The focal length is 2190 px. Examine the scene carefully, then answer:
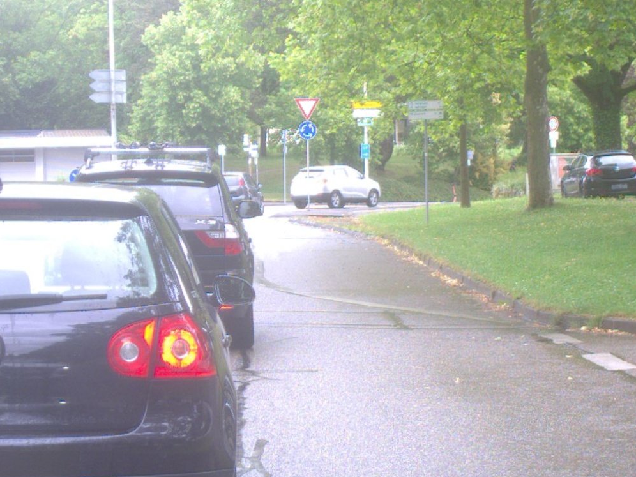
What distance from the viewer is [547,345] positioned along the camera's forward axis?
19.6 m

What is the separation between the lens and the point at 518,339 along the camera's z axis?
20.3m

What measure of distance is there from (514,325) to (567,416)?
8.32 metres

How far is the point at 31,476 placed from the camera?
7.06m

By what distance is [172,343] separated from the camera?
23.8 ft

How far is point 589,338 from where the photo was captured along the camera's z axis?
20282 millimetres

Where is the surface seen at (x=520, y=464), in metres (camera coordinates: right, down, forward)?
(1.05, 1.17, 11.46)

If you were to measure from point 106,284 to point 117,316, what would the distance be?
559mm

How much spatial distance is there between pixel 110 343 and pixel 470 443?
18.4 feet

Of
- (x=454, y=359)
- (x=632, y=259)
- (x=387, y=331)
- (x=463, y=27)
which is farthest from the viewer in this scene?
(x=463, y=27)

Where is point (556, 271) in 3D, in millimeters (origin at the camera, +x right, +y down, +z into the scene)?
(3052, 424, 28232)

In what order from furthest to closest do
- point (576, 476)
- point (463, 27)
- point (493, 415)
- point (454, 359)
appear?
point (463, 27), point (454, 359), point (493, 415), point (576, 476)

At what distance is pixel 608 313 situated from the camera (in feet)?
71.7

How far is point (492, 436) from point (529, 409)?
5.68 ft

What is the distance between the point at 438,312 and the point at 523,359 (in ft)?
21.0

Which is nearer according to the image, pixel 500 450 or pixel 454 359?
pixel 500 450

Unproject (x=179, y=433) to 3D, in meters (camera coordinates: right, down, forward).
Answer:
(-0.46, 0.65, 7.27)

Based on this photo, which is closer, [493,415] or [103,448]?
[103,448]

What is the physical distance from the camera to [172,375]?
23.7 feet

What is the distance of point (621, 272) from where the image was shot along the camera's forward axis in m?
27.0

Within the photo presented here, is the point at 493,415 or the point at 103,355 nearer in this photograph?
the point at 103,355

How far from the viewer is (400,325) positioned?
2213cm

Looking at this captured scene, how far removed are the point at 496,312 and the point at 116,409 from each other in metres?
17.4
